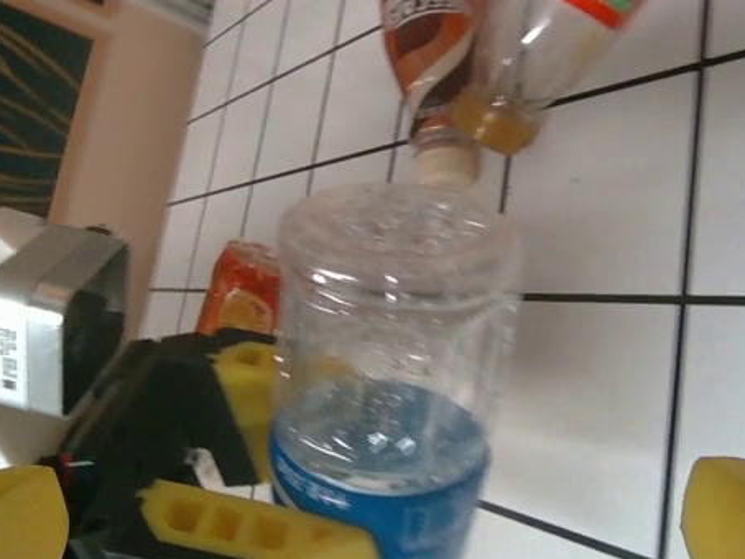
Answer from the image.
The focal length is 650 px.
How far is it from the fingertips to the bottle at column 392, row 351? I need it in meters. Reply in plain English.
0.074 m, roughly.
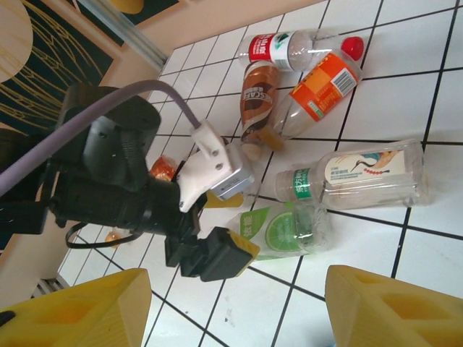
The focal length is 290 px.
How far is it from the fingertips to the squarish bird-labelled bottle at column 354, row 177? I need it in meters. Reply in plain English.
0.235 m, roughly.
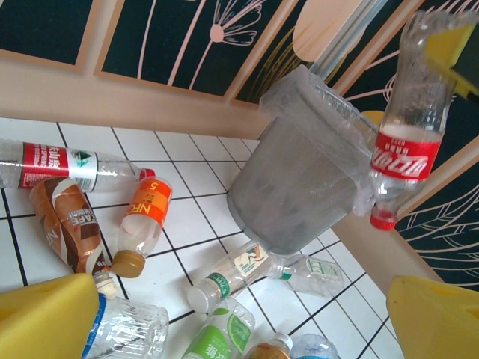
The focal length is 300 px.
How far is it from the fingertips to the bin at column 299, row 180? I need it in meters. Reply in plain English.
0.431 m, roughly.
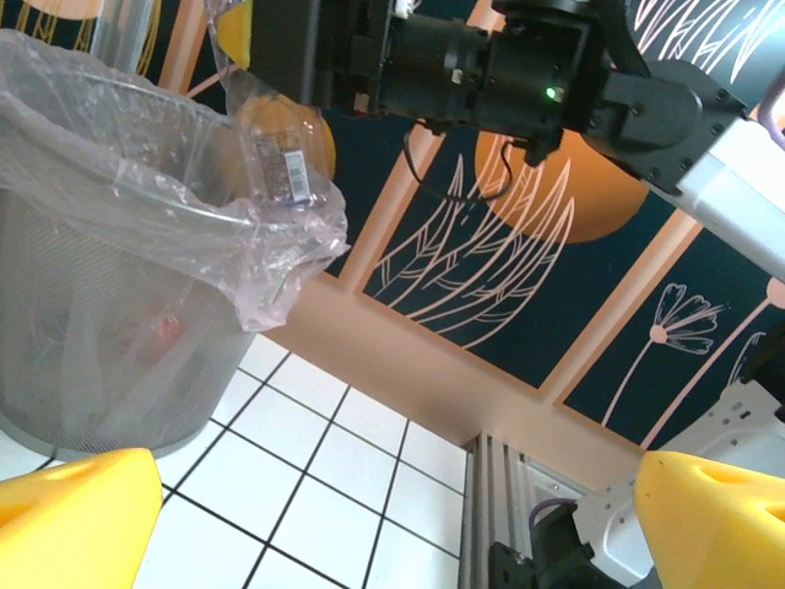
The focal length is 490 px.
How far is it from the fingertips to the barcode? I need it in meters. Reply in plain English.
0.440 m, roughly.
